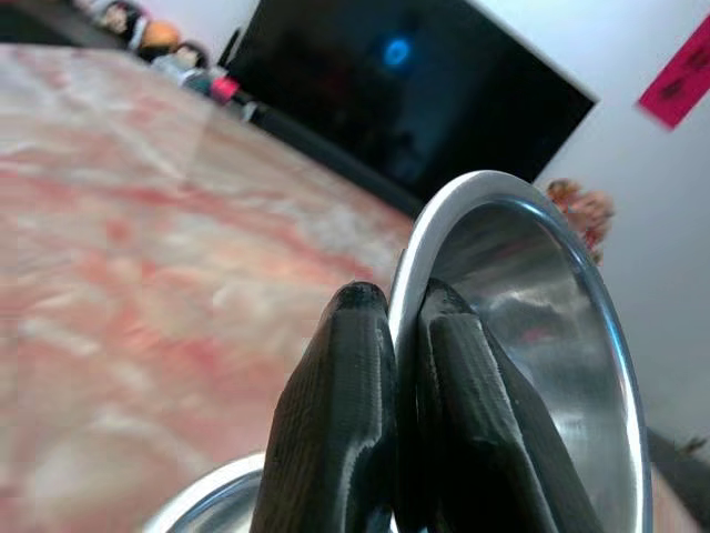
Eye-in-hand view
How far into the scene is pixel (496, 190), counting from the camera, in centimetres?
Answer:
Pixel (496, 190) sits about 12.5 cm away.
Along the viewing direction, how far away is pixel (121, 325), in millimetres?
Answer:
Roughly 262 mm.
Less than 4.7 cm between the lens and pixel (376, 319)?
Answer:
nope
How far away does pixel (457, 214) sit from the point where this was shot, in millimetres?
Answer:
Its depth is about 106 mm.
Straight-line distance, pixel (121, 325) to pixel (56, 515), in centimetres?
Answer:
Somewhere around 11.3 cm.
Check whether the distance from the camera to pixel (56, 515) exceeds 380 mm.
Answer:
nope
